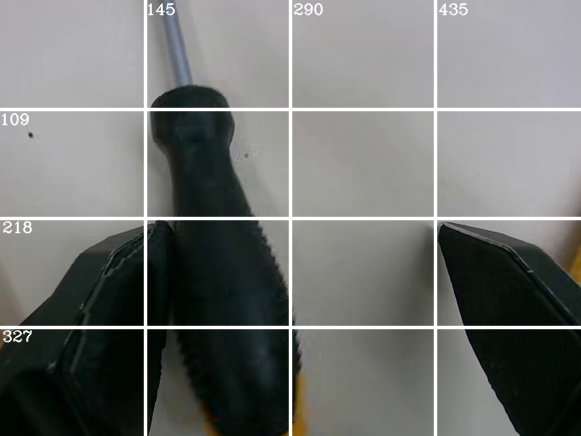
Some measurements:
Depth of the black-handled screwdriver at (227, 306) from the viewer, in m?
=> 0.076 metres.
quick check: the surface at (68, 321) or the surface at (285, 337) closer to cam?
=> The surface at (68, 321).
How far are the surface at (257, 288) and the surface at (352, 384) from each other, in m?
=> 0.037 metres.
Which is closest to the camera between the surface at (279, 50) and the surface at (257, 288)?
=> The surface at (257, 288).
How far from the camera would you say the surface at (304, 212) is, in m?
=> 0.104 metres.
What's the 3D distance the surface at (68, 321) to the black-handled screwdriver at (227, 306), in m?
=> 0.029 metres.
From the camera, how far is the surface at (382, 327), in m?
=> 0.096 metres.
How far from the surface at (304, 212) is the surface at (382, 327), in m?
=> 0.036 metres.
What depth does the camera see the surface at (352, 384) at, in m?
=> 0.092 metres.
